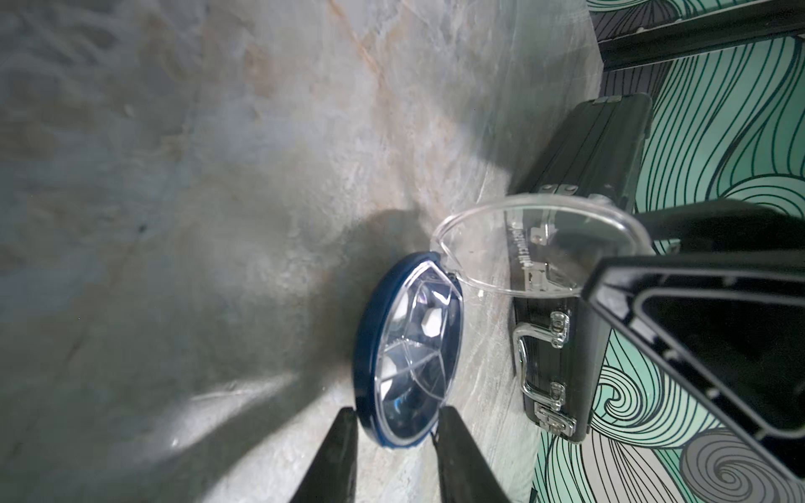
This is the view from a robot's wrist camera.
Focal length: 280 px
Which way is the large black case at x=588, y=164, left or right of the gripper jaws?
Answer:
right
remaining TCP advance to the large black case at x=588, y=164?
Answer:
around 15.2 centimetres
